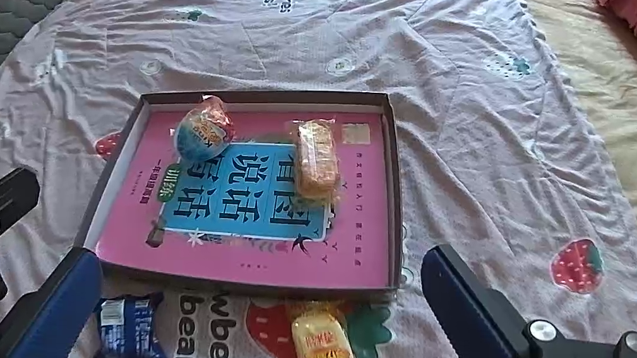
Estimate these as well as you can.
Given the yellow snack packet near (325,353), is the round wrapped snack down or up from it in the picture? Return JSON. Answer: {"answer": "up"}
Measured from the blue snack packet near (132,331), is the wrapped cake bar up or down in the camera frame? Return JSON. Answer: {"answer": "up"}
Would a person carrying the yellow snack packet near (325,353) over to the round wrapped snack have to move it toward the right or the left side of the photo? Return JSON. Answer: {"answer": "left"}
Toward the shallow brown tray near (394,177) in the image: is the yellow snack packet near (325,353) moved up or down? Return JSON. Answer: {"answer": "up"}
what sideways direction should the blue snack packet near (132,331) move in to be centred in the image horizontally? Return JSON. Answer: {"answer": "right"}
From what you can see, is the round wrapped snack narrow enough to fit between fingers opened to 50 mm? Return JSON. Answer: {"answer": false}
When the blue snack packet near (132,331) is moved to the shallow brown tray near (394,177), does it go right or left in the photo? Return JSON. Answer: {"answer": "right"}
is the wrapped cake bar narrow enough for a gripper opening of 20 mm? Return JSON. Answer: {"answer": false}
